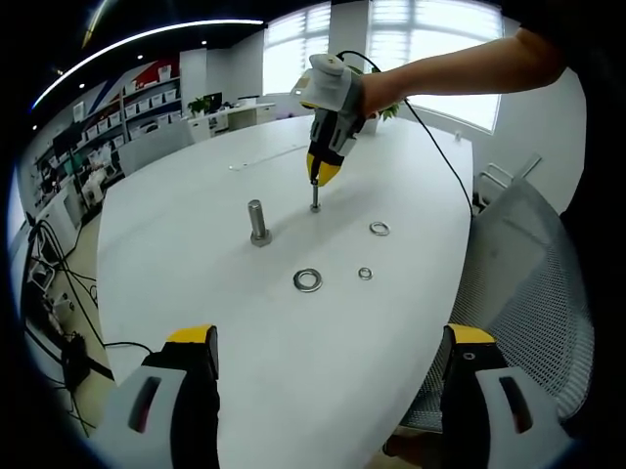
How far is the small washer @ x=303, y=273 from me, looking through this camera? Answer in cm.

Maybe 25.8cm.

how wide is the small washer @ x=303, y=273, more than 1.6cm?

yes

